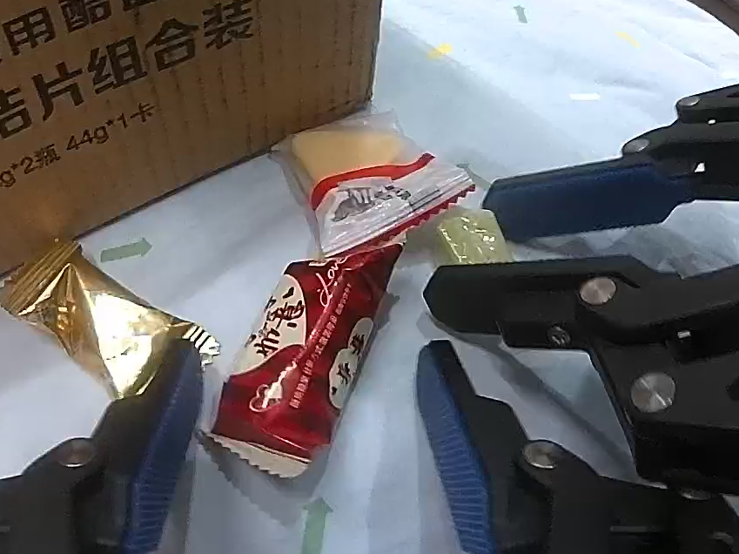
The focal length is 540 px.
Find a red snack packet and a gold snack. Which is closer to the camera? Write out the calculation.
Red snack packet: pixel (283, 396), depth ≈ 10.2 cm
Gold snack: pixel (104, 326), depth ≈ 12.4 cm
Depths: 10.2 < 12.4
Closer: red snack packet
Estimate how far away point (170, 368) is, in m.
0.103
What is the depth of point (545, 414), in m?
0.116
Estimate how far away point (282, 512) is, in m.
0.105
